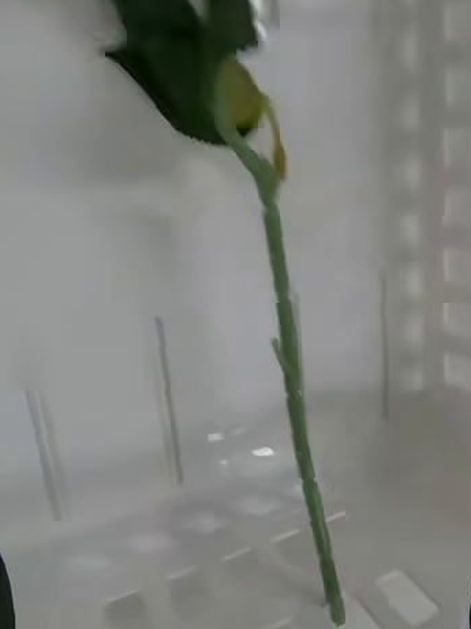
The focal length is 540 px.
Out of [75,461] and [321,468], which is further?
[321,468]

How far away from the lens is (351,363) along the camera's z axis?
0.252 meters

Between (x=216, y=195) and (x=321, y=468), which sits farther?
(x=321, y=468)

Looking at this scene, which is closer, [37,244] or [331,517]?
[37,244]

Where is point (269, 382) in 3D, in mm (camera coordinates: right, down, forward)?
(15, 30, 238)

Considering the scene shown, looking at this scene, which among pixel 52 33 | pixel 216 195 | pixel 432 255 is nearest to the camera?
pixel 52 33

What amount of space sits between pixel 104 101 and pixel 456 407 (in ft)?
0.685

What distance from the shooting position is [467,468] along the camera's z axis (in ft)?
0.848

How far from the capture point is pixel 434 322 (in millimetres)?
260

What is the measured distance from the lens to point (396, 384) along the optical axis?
0.864ft

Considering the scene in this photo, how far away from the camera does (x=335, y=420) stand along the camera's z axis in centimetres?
25.5

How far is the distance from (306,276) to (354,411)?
0.072m

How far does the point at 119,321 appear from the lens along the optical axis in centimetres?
20.7

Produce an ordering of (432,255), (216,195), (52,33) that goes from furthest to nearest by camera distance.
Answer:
(432,255) > (216,195) > (52,33)

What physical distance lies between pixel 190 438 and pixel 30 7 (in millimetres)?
171

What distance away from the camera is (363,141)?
0.759 feet

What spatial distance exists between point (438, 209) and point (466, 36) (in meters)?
0.072

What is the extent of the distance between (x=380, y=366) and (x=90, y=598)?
161 mm

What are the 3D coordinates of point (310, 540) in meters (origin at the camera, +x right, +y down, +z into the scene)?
(0.034, 0.103, 0.245)

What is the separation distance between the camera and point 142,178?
19.8 cm

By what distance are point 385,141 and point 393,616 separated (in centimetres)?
19.4

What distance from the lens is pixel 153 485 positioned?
227 millimetres

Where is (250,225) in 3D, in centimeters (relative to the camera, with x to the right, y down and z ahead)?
(0.6, -3.6, 21.9)
